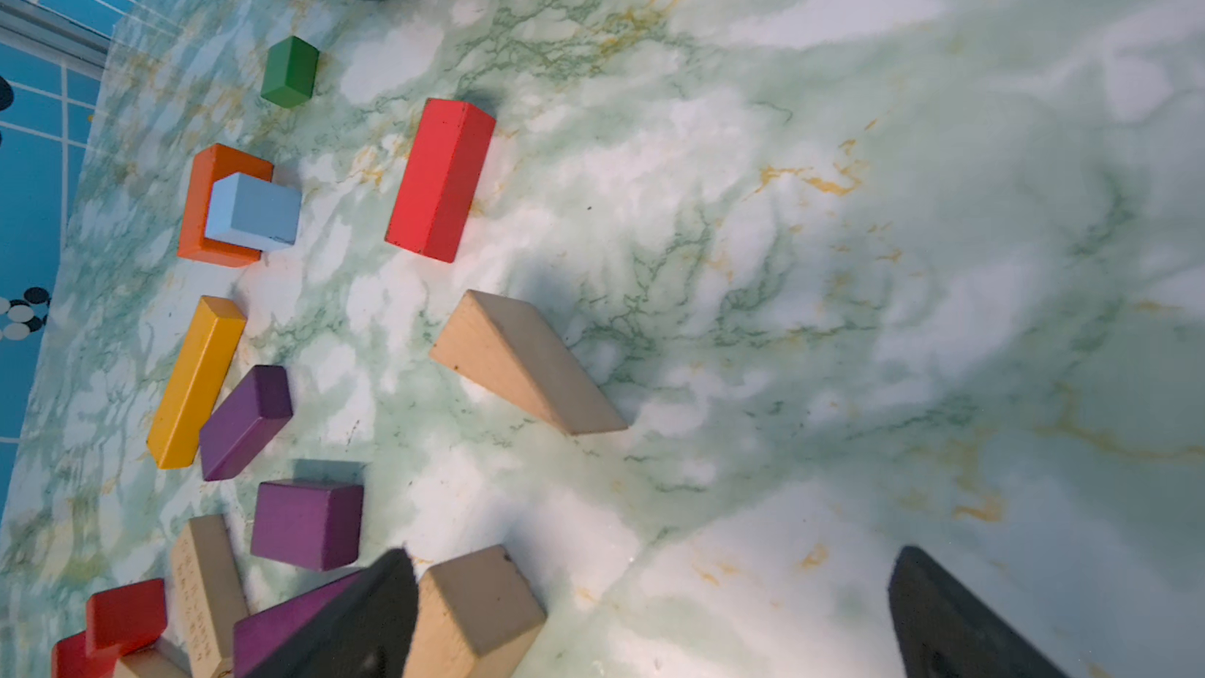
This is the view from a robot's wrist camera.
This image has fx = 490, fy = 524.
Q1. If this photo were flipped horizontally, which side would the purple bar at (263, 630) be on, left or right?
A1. Right.

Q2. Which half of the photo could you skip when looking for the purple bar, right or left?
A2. Right.

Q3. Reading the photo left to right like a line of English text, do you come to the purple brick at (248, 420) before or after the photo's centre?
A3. Before.

